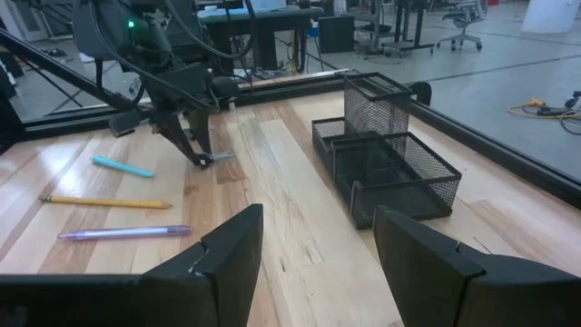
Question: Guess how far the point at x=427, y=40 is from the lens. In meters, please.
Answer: 4.493 m, roughly.

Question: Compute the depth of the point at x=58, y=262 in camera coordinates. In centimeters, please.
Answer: The depth is 28.9 cm.

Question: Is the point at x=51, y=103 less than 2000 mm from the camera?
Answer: No.

